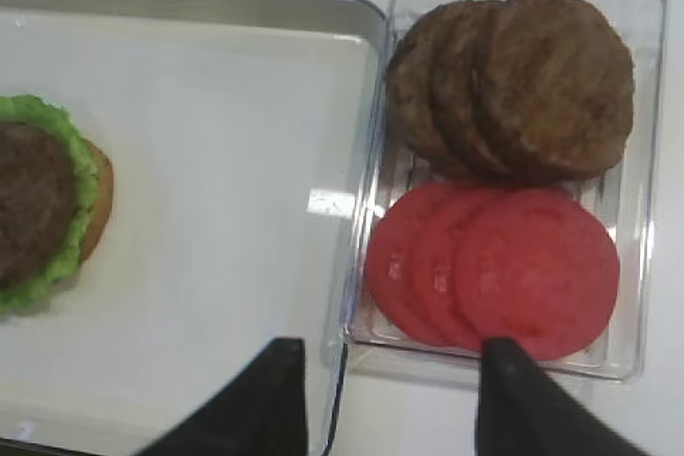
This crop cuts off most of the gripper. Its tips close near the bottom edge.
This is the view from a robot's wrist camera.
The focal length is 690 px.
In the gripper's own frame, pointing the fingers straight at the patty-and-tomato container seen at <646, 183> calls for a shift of 129 millimeters right and 25 millimeters down.
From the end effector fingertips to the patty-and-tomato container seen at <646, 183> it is 272 millimeters.
